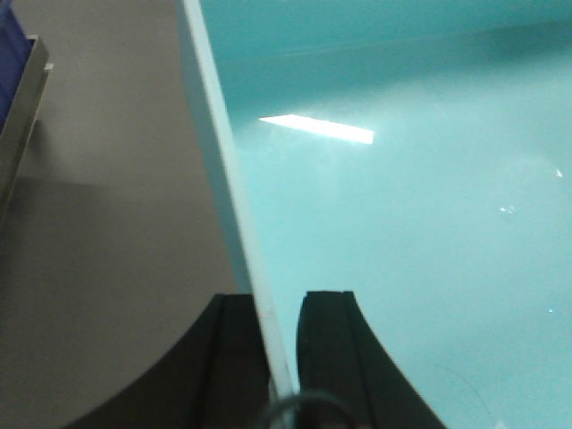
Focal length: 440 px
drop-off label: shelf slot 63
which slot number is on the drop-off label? slot 63
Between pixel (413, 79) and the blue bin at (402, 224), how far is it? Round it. approximately 13 cm
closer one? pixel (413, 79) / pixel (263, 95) pixel (263, 95)
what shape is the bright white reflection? It's a thin, slanted sliver that tapers to a point on its left end.
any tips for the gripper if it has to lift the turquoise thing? Pinch the thin wall squarely between the fingers and lift slowly so it doesn't tip or slip.
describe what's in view A close-up over the wall of a shiny turquoise container, with dark gripper fingers at the bottom and a dull grey-brown surface off to the left.
